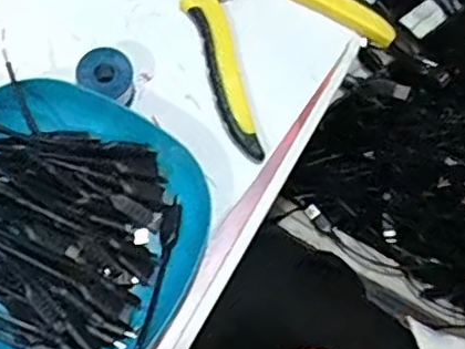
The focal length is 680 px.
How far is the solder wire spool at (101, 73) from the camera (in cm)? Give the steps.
Edge pixels: (76, 65), (135, 92)
Physical size ~ 3.6 cm
Size in the image = sqrt((135 - 76)**2 + (92 - 65)**2) = 65 px
Distance from the camera = focal length * physical size / size in the image = 680 * 3.6 / 65 = 37.7 cm
